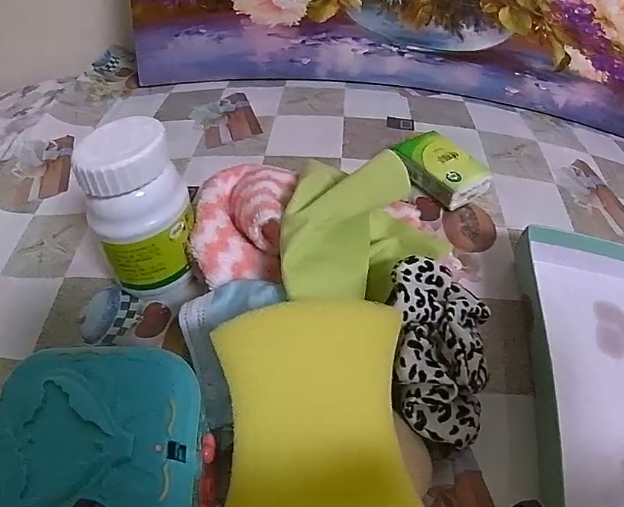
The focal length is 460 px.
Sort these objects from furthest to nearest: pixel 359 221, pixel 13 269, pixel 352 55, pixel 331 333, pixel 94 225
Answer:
1. pixel 352 55
2. pixel 13 269
3. pixel 359 221
4. pixel 94 225
5. pixel 331 333

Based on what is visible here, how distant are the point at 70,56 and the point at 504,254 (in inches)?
23.04

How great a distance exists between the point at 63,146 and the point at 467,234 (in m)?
0.372

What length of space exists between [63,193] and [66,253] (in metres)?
0.079

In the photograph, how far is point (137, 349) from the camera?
15.0 centimetres

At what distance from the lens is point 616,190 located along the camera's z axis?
0.361 m

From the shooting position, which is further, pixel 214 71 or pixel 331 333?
pixel 214 71

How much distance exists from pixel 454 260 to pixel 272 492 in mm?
193

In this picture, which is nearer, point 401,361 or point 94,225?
point 401,361

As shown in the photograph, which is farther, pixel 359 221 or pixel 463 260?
pixel 463 260

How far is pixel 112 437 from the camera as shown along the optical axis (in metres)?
0.124

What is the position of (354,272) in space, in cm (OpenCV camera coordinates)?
(2.1, 0.9, 23.3)

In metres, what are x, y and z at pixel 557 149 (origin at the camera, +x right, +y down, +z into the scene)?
(0.235, -0.115, 0.398)

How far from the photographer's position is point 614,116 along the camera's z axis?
0.439m

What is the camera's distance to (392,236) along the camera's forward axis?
0.259m

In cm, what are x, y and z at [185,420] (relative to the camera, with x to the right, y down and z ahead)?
(-4.1, 5.2, 13.5)

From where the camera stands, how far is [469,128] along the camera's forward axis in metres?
0.407

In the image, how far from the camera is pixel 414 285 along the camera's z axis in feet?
0.678

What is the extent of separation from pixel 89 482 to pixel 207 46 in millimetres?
456

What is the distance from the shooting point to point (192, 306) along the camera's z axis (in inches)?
8.89

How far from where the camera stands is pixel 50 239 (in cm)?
31.4

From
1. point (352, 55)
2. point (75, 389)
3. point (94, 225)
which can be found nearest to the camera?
point (75, 389)

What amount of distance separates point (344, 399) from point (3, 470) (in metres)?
0.125
